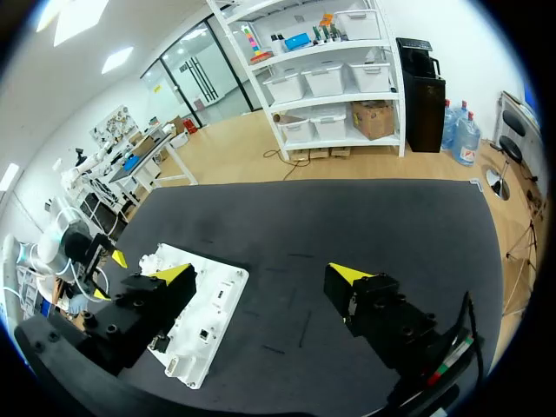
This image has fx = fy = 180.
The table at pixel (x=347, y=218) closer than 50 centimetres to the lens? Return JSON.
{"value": true}
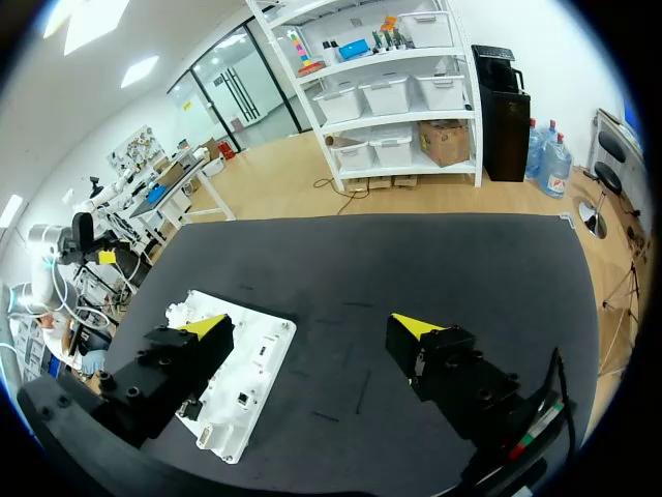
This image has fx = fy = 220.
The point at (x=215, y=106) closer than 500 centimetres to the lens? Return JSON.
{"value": true}
